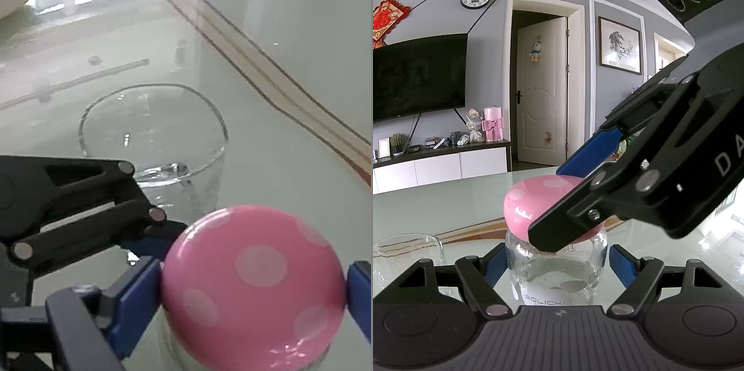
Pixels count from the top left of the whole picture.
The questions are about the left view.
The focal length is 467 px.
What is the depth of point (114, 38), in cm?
50.1
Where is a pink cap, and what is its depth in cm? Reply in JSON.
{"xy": [253, 290], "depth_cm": 13.0}
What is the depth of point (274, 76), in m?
0.485
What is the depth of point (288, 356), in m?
0.126
